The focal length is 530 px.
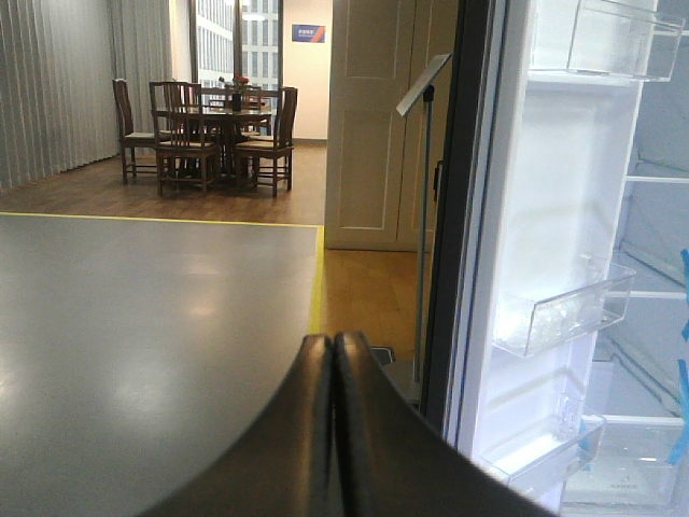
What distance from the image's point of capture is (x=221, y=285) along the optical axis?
2.888m

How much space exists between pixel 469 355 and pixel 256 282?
2272mm

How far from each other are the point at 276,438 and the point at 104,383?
206.7cm

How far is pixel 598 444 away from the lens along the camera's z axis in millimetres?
905

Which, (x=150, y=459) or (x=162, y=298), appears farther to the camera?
(x=162, y=298)

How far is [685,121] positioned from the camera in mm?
1255

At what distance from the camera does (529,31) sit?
2.139 feet

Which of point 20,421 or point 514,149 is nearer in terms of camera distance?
point 514,149

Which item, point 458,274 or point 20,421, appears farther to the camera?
point 20,421

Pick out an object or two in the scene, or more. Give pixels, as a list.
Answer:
- brown wood floor (162,199)

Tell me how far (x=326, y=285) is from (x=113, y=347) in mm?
1164

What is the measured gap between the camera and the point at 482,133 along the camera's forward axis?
699mm

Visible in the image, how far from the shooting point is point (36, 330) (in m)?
2.304

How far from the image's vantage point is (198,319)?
246.6 cm

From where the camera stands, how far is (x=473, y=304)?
0.756 meters

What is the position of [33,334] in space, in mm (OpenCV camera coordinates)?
(-1252, 426, 2268)

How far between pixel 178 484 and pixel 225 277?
1.650 m

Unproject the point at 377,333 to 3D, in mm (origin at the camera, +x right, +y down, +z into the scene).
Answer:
(206, 446, 2381)
